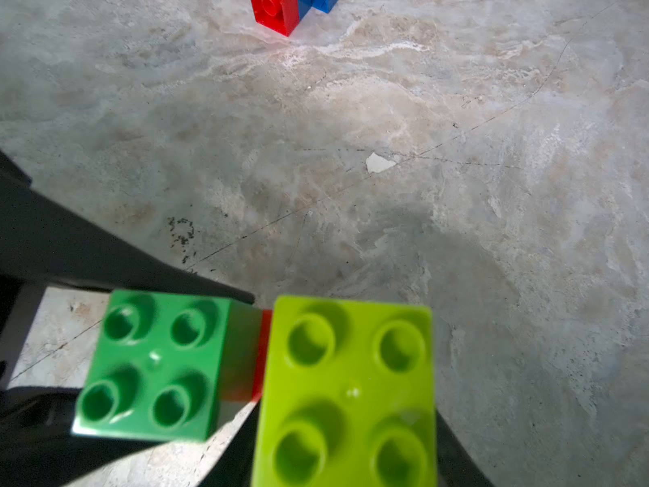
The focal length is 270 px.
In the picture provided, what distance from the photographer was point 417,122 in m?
0.206

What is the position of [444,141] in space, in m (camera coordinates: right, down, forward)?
(0.091, -0.072, 0.201)

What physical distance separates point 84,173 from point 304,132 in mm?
156

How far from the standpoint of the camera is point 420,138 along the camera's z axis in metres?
0.202

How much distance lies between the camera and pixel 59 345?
0.166 metres

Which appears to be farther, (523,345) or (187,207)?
(187,207)

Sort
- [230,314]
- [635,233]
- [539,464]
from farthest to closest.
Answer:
[635,233], [539,464], [230,314]

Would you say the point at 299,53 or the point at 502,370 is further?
the point at 299,53

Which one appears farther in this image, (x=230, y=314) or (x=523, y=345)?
(x=523, y=345)

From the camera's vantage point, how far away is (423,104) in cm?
21.0

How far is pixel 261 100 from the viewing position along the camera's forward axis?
0.213 meters

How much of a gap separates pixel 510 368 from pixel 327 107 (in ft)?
0.675

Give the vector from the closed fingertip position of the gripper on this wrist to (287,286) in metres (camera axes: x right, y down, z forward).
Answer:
(-0.028, -0.025, 0.078)

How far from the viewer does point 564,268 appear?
0.174 meters

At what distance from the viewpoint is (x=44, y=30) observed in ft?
0.767

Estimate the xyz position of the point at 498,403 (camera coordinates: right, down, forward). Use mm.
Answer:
(100, 86, 153)

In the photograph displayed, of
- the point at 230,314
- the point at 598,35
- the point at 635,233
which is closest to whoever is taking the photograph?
the point at 230,314

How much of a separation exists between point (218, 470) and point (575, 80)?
1.078ft

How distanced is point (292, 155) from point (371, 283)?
10.2 centimetres

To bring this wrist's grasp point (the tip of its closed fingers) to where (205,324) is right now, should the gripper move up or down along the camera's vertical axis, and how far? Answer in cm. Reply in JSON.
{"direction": "up", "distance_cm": 3.1}

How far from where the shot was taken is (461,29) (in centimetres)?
23.2

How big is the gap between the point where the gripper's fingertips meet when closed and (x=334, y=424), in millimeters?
52

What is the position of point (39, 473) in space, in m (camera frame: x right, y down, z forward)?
(-0.067, 0.050, 0.068)

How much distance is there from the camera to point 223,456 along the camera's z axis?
6.7cm

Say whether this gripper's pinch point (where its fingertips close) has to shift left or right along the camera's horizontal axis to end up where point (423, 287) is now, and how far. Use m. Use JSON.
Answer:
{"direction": "right", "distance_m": 0.058}

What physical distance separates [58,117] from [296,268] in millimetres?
207

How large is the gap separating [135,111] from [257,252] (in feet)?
0.467
